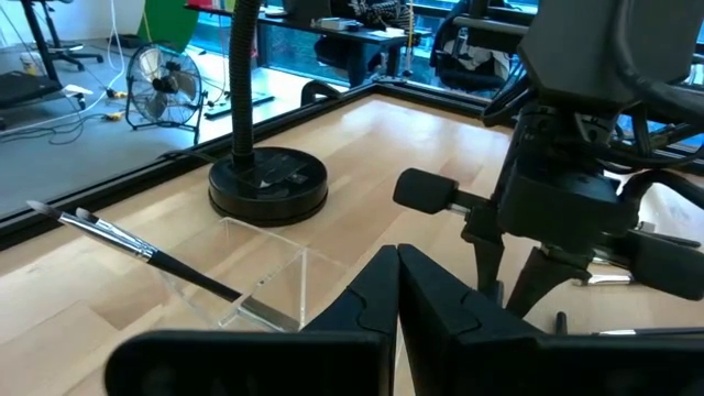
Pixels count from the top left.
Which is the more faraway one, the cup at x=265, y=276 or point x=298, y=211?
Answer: point x=298, y=211
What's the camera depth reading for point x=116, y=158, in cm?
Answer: 210.3
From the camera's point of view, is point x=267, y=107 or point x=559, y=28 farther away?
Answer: point x=267, y=107
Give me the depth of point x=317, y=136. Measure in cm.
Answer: 54.5
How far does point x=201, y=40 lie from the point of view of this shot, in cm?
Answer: 380.1
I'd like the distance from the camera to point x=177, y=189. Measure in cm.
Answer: 38.2
